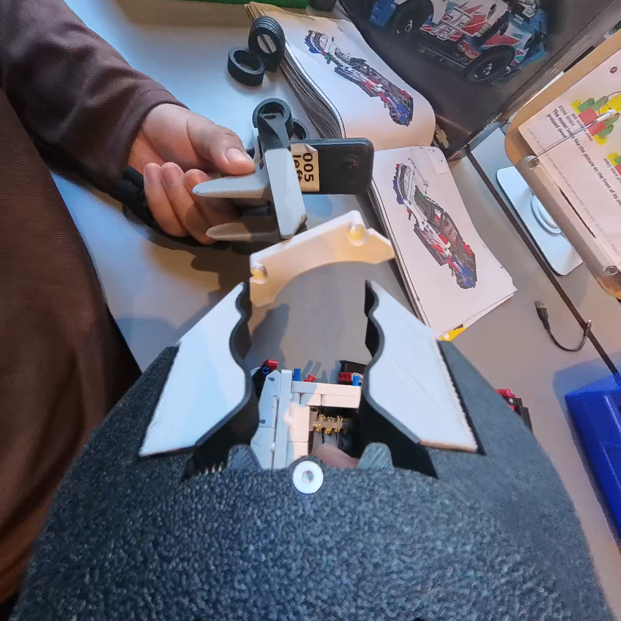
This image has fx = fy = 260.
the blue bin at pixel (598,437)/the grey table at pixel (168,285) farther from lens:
blue bin
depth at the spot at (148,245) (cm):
22
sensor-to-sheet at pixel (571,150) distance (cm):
37
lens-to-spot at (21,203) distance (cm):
15
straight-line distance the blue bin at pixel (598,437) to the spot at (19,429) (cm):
55
